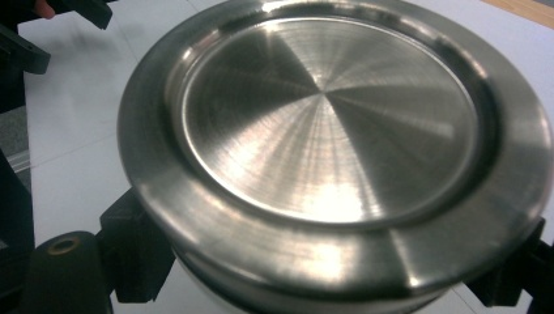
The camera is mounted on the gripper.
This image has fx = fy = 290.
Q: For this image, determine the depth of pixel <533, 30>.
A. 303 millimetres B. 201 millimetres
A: A.
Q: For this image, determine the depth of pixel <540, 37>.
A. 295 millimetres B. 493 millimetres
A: A.
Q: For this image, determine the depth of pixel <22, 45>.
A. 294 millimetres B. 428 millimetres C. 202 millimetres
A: C.
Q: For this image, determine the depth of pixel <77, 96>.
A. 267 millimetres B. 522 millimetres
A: A.
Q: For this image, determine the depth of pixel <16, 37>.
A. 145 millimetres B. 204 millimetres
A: B.
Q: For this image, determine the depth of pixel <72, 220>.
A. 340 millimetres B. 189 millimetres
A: B.
